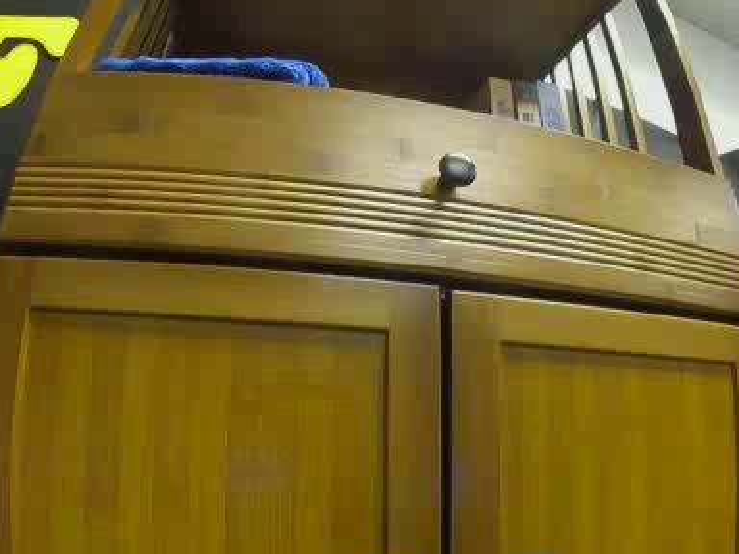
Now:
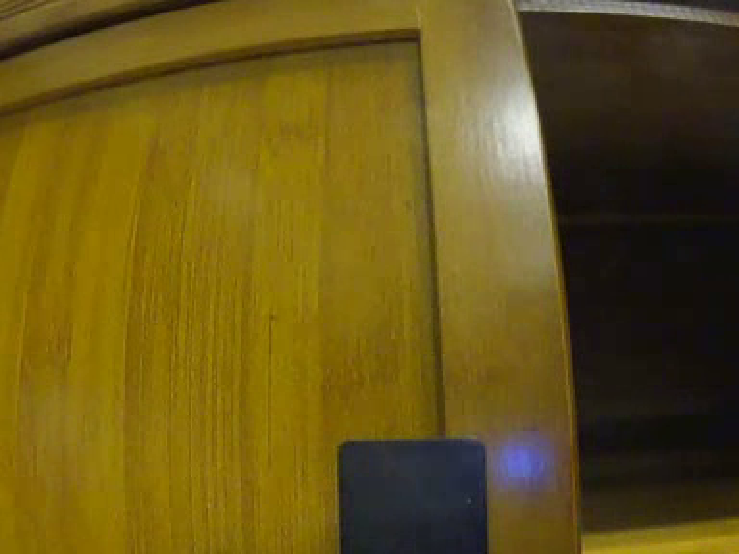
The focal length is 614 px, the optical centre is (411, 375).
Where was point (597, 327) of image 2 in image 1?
hidden
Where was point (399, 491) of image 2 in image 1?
out of view
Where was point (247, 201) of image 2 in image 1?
[293, 426]
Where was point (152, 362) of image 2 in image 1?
[241, 506]
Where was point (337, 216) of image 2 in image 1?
[340, 442]
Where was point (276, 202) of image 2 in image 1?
[309, 430]
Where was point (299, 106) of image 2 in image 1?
[321, 373]
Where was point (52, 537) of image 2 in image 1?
out of view
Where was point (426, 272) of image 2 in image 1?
[379, 474]
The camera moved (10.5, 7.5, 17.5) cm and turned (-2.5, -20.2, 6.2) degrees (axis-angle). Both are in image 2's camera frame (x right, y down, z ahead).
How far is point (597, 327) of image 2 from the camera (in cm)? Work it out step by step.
Match in image 1: hidden, so can't triangulate
Depth: about 51.7 cm
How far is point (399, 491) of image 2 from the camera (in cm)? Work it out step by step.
Match in image 1: out of view, so can't triangulate
Depth: about 11.2 cm
